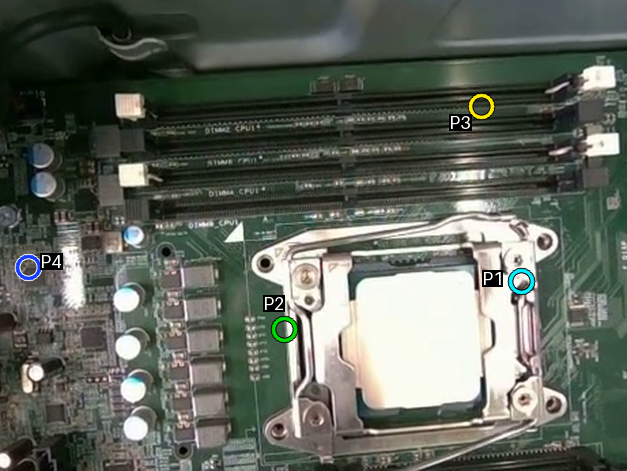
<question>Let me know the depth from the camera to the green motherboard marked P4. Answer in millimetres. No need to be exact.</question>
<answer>171 millimetres</answer>
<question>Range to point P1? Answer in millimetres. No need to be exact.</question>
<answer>178 millimetres</answer>
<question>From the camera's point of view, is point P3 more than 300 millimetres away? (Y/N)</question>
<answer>N</answer>
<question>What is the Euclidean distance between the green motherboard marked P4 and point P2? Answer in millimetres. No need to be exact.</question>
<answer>86 millimetres</answer>
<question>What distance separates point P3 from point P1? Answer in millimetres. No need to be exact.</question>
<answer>59 millimetres</answer>
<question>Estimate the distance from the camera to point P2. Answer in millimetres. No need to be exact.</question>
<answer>177 millimetres</answer>
